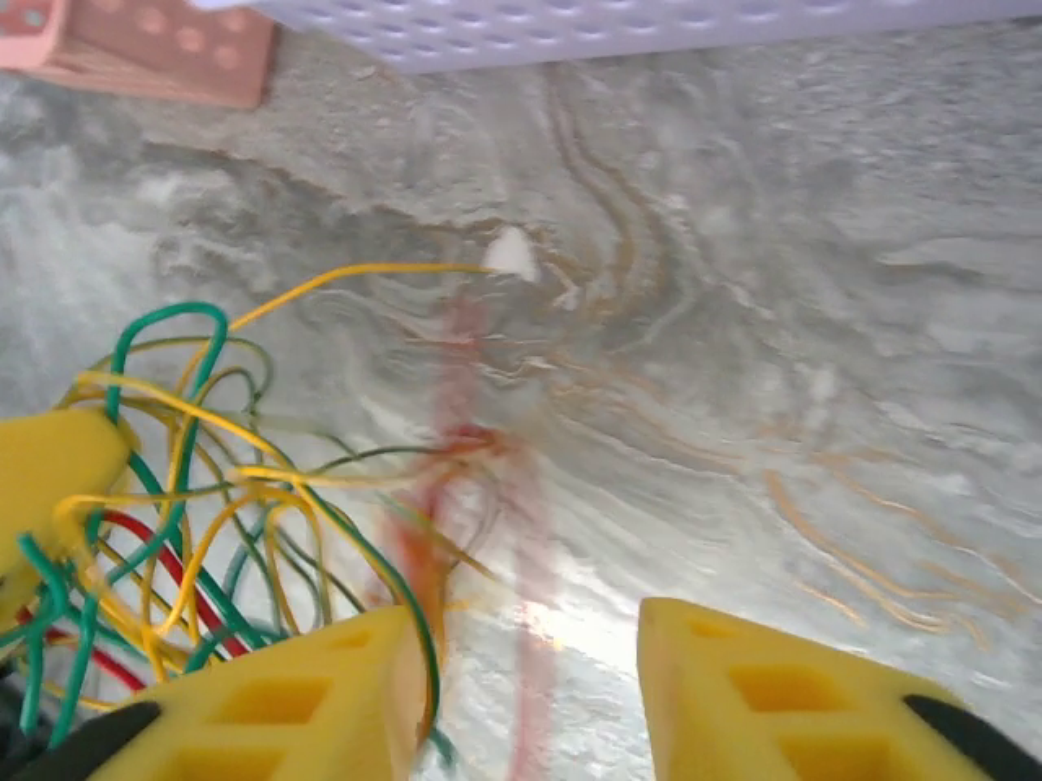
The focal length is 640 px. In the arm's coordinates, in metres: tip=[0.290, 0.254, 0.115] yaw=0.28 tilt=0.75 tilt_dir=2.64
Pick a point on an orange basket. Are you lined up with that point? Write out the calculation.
Orange basket: at (168, 49)
Where the gripper would land, going straight down: (724, 535)
Error right in the image: about -0.184 m
Error up in the image: about 0.176 m
Image right, in the arm's axes = (cos(yaw), sin(yaw)) = (cos(0.28), sin(0.28)) = (0.961, 0.276)
Image up, in the arm's axes = (-sin(yaw), cos(yaw)) = (-0.276, 0.961)
Move = error right * image right + error up * image up = -0.184 * (0.961, 0.276) + 0.176 * (-0.276, 0.961) = (-0.225, 0.118) m
Target = tip + move = (0.290, 0.254) + (-0.225, 0.118) = (0.065, 0.372) m
Length of the move = sqrt((-0.225)^2 + 0.118^2) = 0.254 m
Lined up (within 0.02 m)? 0.254 >= 0.02, so no
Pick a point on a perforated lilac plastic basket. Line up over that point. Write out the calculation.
Perforated lilac plastic basket: at (420, 36)
Where the gripper would land, going straight down: (724, 535)
Error right in the image: about -0.073 m
Error up in the image: about 0.148 m
Image right, in the arm's axes = (cos(yaw), sin(yaw)) = (cos(0.28), sin(0.28)) = (0.961, 0.276)
Image up, in the arm's axes = (-sin(yaw), cos(yaw)) = (-0.276, 0.961)
Move = error right * image right + error up * image up = -0.073 * (0.961, 0.276) + 0.148 * (-0.276, 0.961) = (-0.111, 0.122) m
Target = tip + move = (0.290, 0.254) + (-0.111, 0.122) = (0.179, 0.376) m
Length of the move = sqrt((-0.111)^2 + 0.122^2) = 0.165 m
Lined up before moving (within 0.02 m)? 0.165 >= 0.02, so no
